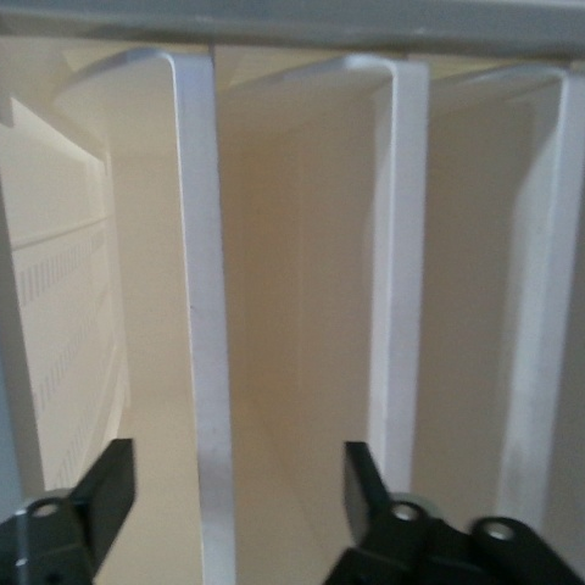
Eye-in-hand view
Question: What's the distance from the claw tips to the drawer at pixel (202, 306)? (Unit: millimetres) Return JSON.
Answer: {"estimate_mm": 65}

